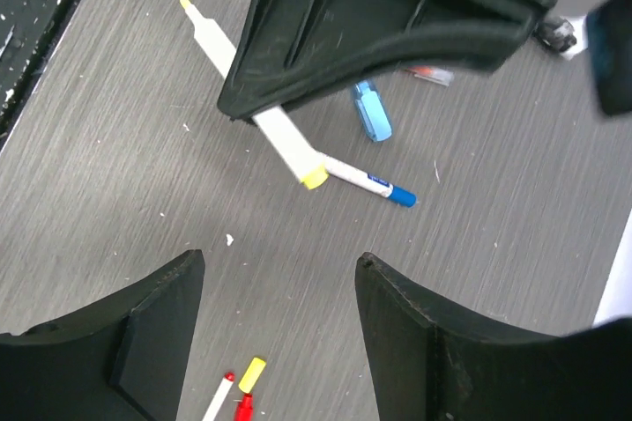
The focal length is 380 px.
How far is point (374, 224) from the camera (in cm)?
39.6
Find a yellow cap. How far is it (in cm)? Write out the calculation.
Pixel: (256, 368)
Edges: (242, 391), (261, 359)
Apparent size = √((261 - 242)² + (391 - 359)²) = 37 px
Actual size ≈ 3.3 cm
Distance from the camera = focal length × actual size / apparent size = 380 × 3.3 / 37 = 33.9 cm
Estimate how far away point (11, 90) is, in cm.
28.7
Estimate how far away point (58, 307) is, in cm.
30.3
